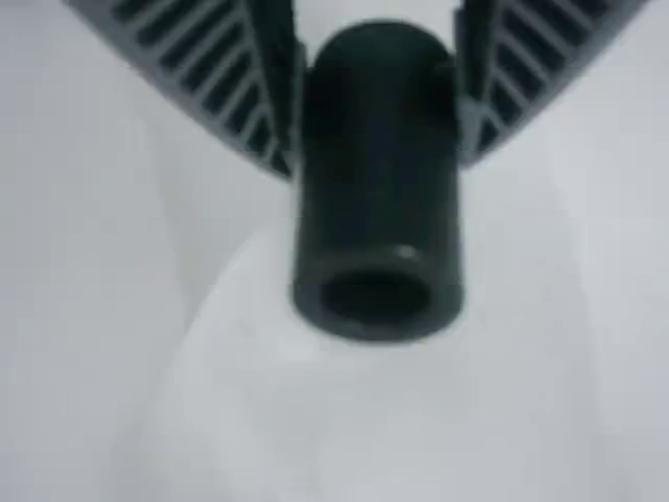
dist the spot at x=282, y=293 to the spot at x=474, y=293?
[a] 9.8 cm [b] 4.3 cm [c] 6.5 cm
Answer: c
